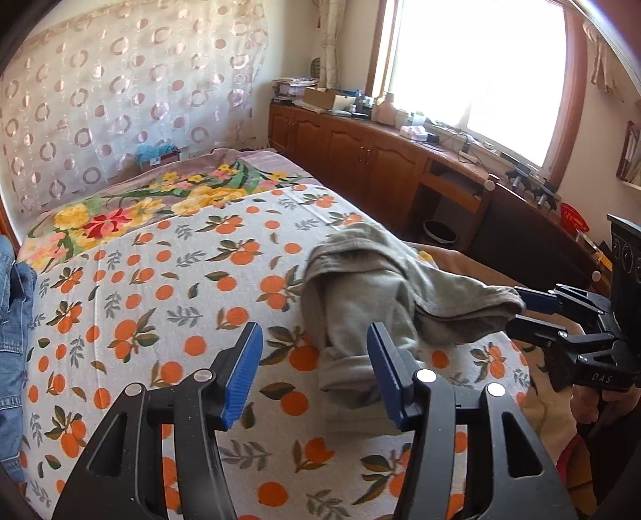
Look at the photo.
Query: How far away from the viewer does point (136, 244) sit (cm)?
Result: Point (136, 244) sits about 26.7 centimetres away.
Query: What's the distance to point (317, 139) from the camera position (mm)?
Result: 1589 millimetres or so.
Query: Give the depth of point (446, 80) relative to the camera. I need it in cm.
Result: Somewhere near 110.5 centimetres.
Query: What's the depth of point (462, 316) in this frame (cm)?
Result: I'd estimate 17.6 centimetres.
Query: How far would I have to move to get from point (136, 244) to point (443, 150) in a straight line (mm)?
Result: Estimated: 1434 millimetres.
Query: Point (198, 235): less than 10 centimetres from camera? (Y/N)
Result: N
